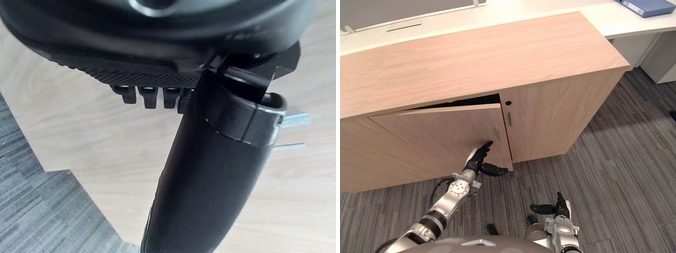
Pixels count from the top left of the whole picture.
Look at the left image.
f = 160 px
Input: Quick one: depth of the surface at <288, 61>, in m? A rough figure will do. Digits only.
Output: 0.06
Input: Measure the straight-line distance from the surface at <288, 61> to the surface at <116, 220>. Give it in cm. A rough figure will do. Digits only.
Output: 71
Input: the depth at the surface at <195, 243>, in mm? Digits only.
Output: 61
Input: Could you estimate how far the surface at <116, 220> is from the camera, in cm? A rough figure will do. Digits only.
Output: 61
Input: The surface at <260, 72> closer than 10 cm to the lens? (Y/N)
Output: Y.
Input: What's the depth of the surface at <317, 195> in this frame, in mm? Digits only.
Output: 218
